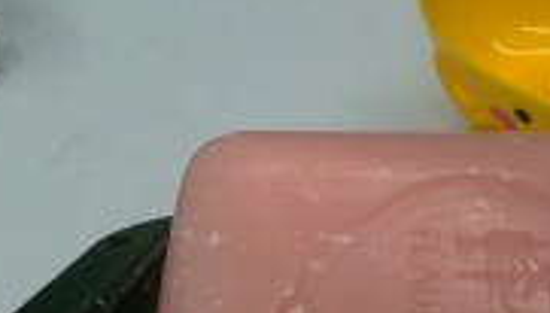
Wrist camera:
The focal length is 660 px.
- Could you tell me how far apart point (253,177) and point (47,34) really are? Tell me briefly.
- The distance separating point (253,177) and point (47,34) is roughly 30.1 centimeters.
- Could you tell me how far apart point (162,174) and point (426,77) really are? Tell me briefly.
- The distance separating point (162,174) and point (426,77) is roughly 11.1 centimeters.
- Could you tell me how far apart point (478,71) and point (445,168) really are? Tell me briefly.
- The distance separating point (478,71) and point (445,168) is roughly 10.8 centimeters.
